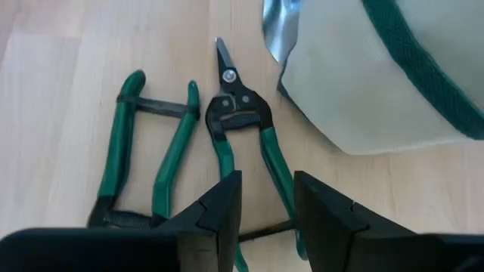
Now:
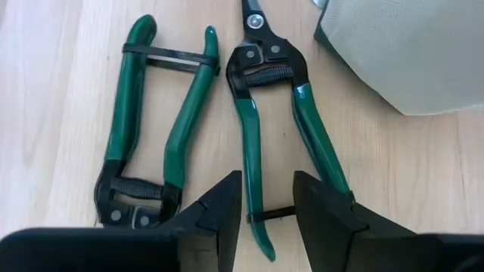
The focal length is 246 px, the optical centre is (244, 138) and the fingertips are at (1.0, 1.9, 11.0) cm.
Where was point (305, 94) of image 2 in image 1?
[270, 136]
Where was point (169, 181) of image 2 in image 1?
[157, 212]
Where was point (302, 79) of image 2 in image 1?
[267, 124]
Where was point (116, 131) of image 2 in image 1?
[109, 168]
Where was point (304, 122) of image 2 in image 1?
[269, 158]
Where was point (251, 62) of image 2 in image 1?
[226, 109]
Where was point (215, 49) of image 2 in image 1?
[197, 99]
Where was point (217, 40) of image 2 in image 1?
[198, 92]
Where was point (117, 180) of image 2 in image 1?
[109, 213]
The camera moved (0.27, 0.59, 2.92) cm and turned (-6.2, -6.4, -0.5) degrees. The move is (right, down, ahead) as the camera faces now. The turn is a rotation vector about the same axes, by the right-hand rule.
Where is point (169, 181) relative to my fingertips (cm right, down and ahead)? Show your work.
Match in image 1: (157, 212)
Lens distortion: small
Corrected for the turn = (157, 212) rotated by (6.2, 6.4, 0.5) degrees = (188, 181)
Parallax in x = 188 - 169 = 19 px
Pixels from centre = 188 - 244 = -56 px
Depth = (focal length × move right - pixels from centre × move ahead) / parallax = (246 × 0.27 - (-56) × 2.92) / 19 = (66.42 - (-163.52)) / 19 = 229.94 / 19 = 12.1 cm
Right of the camera = (x - centre x) × depth / focal length = (169 - 244) × 12.1 / 246 = -3.7 cm
Down from the camera = (y - centre y) × depth / focal length = (181 - 138) × 12.1 / 246 = 2.1 cm
Offset = (right, down, depth) - fingertips = (-3.7, 2.1, 12.1) - (1.0, 1.9, 11.0) = (-4.7, 0.2, 1.1) cm
If I closed now, would that point be between the fingertips? maybe
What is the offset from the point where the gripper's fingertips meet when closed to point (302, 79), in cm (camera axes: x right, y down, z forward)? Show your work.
Match in image 1: (267, 124)
Lens distortion: small
Corrected for the turn = (267, 124) rotated by (6.2, 6.4, 0.5) degrees = (296, 97)
Parallax in y = 97 - 79 = 18 px
Pixels from centre = 97 - 138 = -41 px
Depth = (focal length × move down - pixels from centre × move ahead) / parallax = (246 × 0.59 - (-41) × 2.92) / 18 = (145.14 - (-119.72)) / 18 = 264.86 / 18 = 14.7 cm
Right of the camera = (x - centre x) × depth / focal length = (302 - 244) × 14.7 / 246 = 3.5 cm
Down from the camera = (y - centre y) × depth / focal length = (79 - 138) × 14.7 / 246 = -3.5 cm
Offset = (right, down, depth) - fingertips = (3.5, -3.5, 14.7) - (1.0, 1.9, 11.0) = (2.5, -5.4, 3.7) cm
If I closed now, would that point be between the fingertips? no
